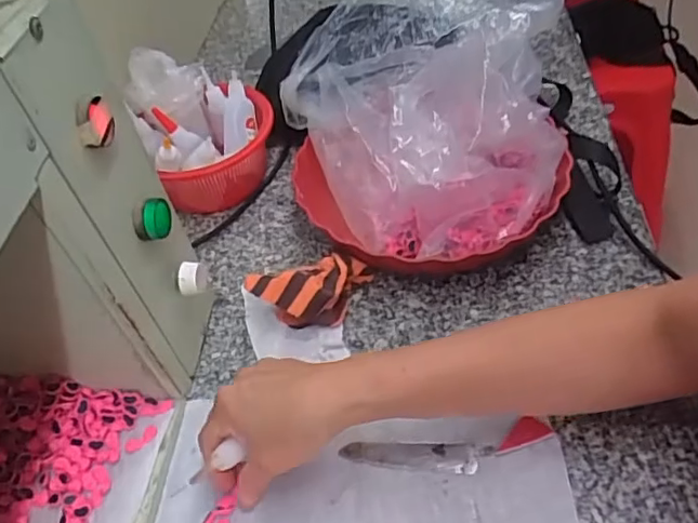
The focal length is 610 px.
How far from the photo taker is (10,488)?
1.371 feet

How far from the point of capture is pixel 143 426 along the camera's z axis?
1.459 ft

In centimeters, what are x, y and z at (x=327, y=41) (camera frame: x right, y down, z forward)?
(-2.2, -22.3, 62.0)

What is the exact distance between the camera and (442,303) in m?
0.511

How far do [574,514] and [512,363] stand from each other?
10.8cm

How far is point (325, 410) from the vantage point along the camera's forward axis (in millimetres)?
362

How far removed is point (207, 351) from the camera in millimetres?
510

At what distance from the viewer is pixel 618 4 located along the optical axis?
113.1 centimetres

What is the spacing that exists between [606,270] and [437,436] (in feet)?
0.682

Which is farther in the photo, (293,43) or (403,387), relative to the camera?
(293,43)

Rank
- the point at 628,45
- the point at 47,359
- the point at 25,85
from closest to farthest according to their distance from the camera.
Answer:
the point at 25,85 → the point at 47,359 → the point at 628,45

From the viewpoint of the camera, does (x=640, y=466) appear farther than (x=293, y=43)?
No

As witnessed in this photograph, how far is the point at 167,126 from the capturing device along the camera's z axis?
600 mm

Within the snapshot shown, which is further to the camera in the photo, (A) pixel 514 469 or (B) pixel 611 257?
(B) pixel 611 257

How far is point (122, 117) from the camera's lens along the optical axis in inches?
15.48

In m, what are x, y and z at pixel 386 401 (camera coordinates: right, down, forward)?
(0.023, 0.084, 0.367)

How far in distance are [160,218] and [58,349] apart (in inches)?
5.03

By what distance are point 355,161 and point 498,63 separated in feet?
0.510

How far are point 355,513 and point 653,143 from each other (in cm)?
102.4

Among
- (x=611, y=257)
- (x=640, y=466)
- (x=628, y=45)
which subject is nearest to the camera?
(x=640, y=466)

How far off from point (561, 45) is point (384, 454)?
1.848ft

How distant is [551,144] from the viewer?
524 millimetres

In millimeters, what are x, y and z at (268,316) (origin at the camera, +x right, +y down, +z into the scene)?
(-68, 46, 519)
